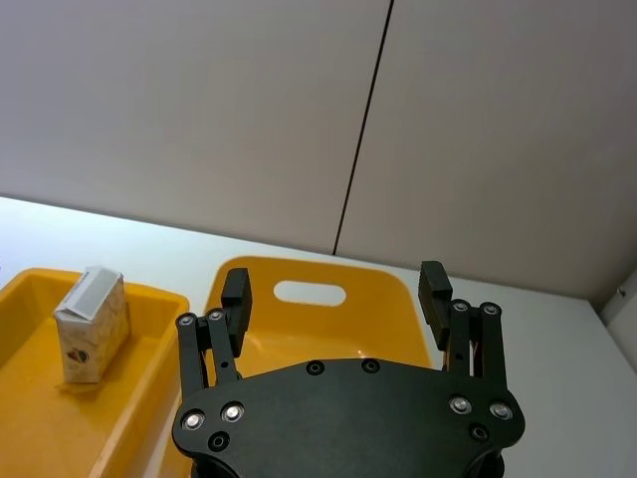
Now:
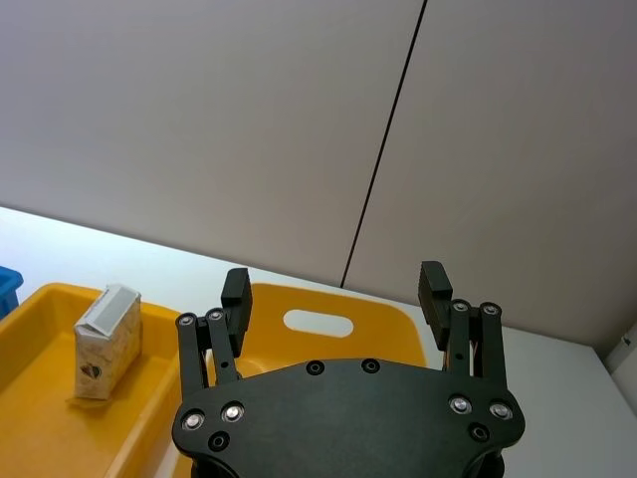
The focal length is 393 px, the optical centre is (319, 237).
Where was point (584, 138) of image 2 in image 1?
[581, 85]
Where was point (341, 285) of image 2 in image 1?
[334, 252]
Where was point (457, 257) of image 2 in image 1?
[450, 218]
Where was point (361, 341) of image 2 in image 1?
[355, 309]
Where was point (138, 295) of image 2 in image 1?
[120, 275]
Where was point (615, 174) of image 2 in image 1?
[613, 122]
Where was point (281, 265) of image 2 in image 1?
[271, 236]
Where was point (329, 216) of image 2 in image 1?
[317, 182]
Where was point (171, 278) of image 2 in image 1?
[158, 255]
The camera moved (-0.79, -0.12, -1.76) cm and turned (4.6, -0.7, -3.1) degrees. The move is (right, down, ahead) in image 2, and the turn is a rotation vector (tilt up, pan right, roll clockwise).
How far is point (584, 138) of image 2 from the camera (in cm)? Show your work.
Same point in image 1: (581, 85)
Lens distortion: small
Corrected for the turn = (581, 85) rotated by (-4.6, 0.7, 3.1) degrees = (588, 133)
Disparity in y = 133 - 138 = -5 px, too small to triangulate
Depth by eye ≈ 43.9 cm
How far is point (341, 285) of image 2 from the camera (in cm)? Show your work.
Same point in image 1: (334, 252)
Lens distortion: small
Corrected for the turn = (334, 252) rotated by (-4.6, 0.7, 3.1) degrees = (337, 285)
Disparity in x = 337 - 341 = -4 px, too small to triangulate
Depth by eye ≈ 63.8 cm
